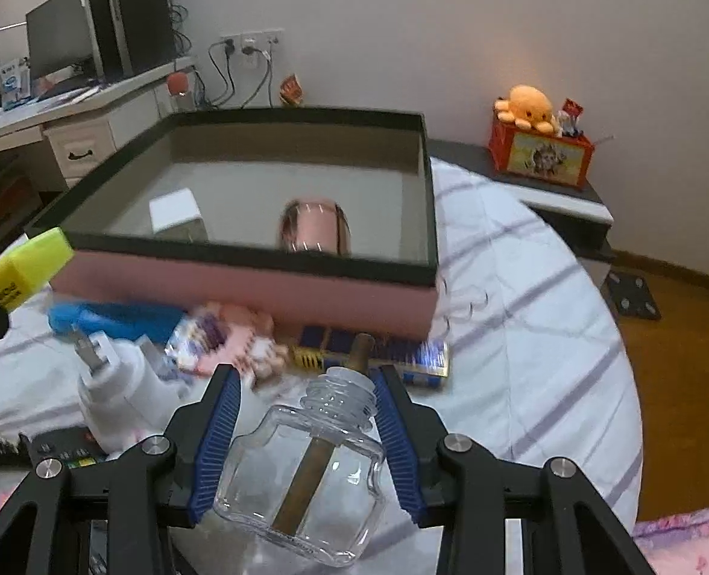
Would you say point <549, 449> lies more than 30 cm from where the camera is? nope
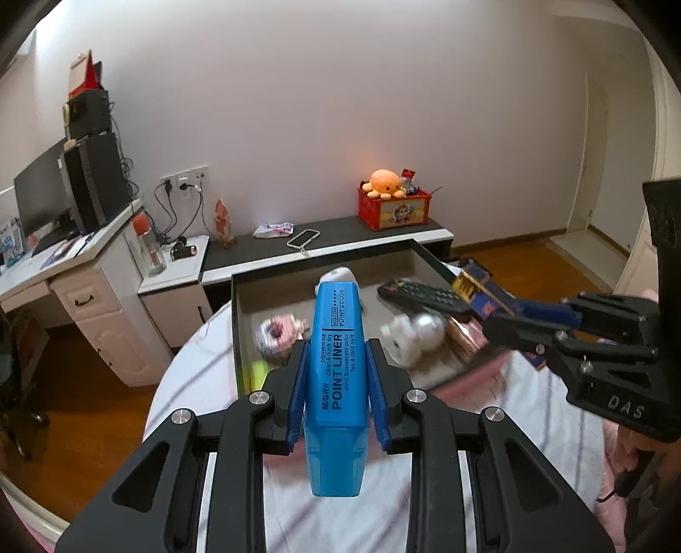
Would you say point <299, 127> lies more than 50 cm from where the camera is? yep
